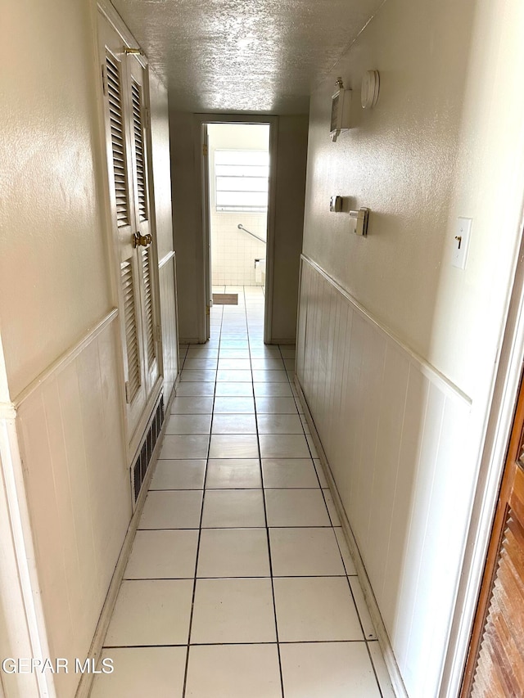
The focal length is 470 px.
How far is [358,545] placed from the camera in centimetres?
179

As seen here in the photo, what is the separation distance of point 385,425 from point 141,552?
1.09 m

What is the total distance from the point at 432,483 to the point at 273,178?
3.41m

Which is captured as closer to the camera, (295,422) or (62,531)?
(62,531)

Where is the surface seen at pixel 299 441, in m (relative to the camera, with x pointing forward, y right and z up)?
(2.73, 0.22, -0.54)

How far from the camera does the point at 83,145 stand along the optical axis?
139 centimetres

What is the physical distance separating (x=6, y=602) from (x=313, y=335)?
7.11 feet

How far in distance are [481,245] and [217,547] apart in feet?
4.93

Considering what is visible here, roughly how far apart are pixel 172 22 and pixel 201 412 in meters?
2.08

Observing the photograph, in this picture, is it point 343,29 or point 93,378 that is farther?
point 343,29

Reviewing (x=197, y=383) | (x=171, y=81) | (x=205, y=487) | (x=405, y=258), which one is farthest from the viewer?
(x=197, y=383)

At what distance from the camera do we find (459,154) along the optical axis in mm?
1052

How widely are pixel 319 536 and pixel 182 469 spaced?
81 cm

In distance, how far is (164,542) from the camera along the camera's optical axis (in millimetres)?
1899

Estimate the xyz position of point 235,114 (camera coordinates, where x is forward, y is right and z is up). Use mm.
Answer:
(3820, -217, 1906)

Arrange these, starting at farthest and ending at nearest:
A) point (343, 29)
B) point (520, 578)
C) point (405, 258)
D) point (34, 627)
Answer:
point (343, 29) > point (405, 258) > point (34, 627) > point (520, 578)

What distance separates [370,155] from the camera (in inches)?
67.7

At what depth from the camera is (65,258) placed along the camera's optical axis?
1.24 meters

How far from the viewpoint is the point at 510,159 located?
85 cm

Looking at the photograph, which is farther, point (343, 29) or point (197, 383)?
point (197, 383)

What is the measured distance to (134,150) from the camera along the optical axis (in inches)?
82.2

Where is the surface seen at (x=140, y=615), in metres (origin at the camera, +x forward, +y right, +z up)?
(1.57, -0.41, -0.90)

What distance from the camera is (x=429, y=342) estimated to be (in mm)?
1196
